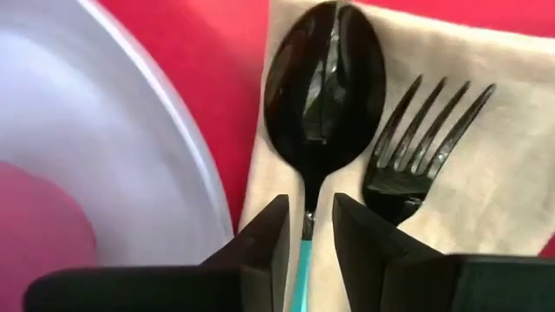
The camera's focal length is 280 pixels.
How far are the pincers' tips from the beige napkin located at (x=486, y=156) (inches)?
My estimate: 2.8 inches.
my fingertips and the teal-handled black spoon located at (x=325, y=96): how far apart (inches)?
Looks like 1.6 inches.
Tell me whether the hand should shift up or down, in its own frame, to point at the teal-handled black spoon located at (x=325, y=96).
The gripper should go up.
